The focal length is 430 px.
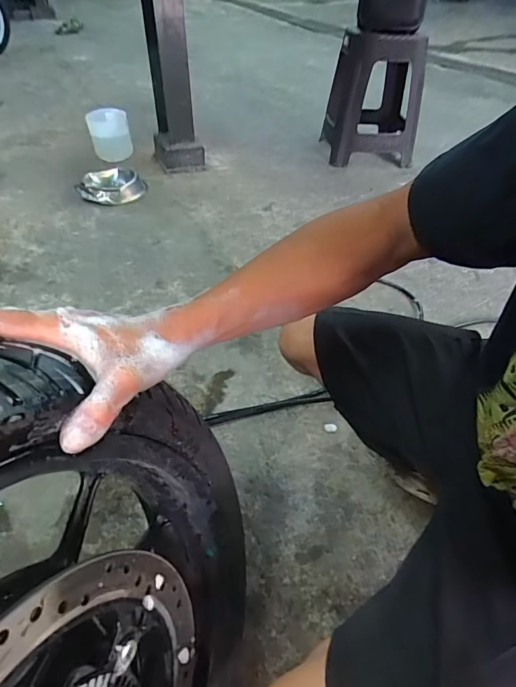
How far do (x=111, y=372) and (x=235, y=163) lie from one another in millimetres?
1581

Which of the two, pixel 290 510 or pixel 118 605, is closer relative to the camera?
pixel 118 605

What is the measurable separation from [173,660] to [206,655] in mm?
98

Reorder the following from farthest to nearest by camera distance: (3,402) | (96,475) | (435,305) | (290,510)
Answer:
(435,305), (290,510), (96,475), (3,402)

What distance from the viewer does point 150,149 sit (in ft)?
6.046

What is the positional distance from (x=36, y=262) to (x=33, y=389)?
1.123 metres

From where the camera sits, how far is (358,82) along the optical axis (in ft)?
5.176

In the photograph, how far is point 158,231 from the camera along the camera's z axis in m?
1.324

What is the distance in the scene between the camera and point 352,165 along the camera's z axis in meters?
1.729

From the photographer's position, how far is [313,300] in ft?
1.244

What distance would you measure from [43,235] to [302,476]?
1.097 metres

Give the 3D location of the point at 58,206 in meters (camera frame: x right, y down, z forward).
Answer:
(-0.690, -0.473, 1.472)

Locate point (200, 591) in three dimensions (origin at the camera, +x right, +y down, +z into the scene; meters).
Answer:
(-0.060, 0.262, 0.450)

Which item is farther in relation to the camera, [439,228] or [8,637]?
[439,228]

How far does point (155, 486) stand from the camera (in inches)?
15.70

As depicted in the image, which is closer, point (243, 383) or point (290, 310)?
point (290, 310)

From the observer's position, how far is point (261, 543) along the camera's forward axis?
2.172 ft

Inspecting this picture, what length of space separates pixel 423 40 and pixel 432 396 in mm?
1448

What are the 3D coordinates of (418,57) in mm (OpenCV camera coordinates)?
(551, -980, 1460)

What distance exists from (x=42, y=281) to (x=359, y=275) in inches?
40.60

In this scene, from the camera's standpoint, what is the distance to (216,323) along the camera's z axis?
34.3 cm

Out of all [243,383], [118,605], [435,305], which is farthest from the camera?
[435,305]

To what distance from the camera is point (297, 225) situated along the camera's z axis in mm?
1366
